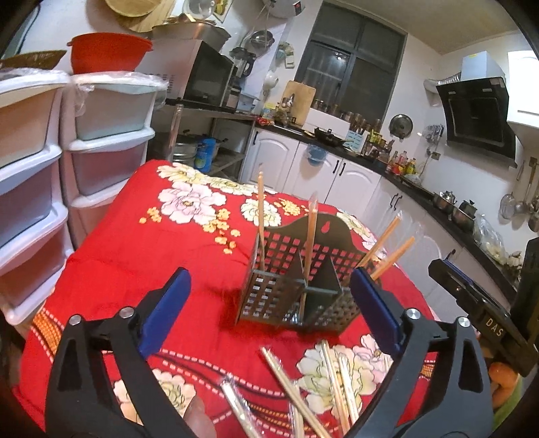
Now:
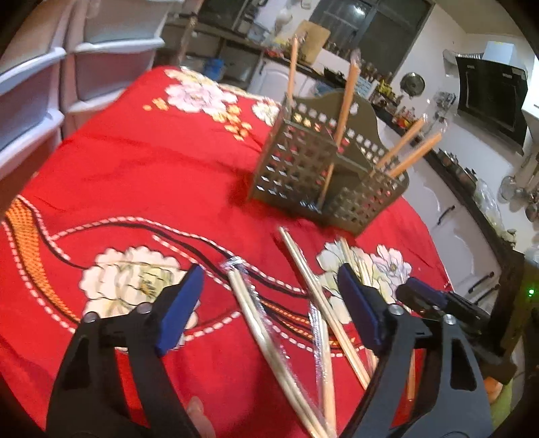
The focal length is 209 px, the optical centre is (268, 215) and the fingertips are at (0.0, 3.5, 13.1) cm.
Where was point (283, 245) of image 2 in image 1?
[266, 361]
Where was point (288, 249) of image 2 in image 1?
[269, 365]
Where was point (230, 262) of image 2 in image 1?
[223, 378]
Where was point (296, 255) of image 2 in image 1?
[276, 369]
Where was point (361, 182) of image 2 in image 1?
[334, 300]
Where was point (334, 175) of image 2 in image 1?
[308, 297]
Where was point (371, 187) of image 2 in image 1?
[344, 301]
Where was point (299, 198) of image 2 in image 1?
[281, 316]
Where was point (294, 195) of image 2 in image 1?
[275, 315]
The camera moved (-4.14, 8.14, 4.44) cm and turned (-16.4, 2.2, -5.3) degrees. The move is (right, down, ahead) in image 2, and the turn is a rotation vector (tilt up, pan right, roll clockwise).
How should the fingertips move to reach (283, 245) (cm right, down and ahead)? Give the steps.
Match in image 1: (266, 361)
Lens distortion: too large to triangulate
Depth by eye ≈ 21.6 cm
Right of the camera = (x − centre x) × depth / focal length = (283 − 268) × 21.6 / 209 = 1.6 cm
Down from the camera = (y − centre y) × depth / focal length = (245 − 215) × 21.6 / 209 = 3.1 cm
Offset = (right, down, depth) − fingertips = (1.6, 3.1, 21.6) − (0.0, 3.5, 13.1) = (1.6, -0.4, 8.5) cm
If I closed now, would that point be between the fingertips? no
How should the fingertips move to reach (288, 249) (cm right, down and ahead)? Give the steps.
Match in image 1: (269, 365)
Lens distortion: too large to triangulate
Depth by eye ≈ 20.6 cm
Right of the camera = (x − centre x) × depth / focal length = (288 − 268) × 20.6 / 209 = 2.0 cm
Down from the camera = (y − centre y) × depth / focal length = (249 − 215) × 20.6 / 209 = 3.4 cm
Offset = (right, down, depth) − fingertips = (2.0, 3.4, 20.6) − (0.0, 3.5, 13.1) = (2.0, -0.1, 7.5) cm
If I closed now, would that point be between the fingertips? no
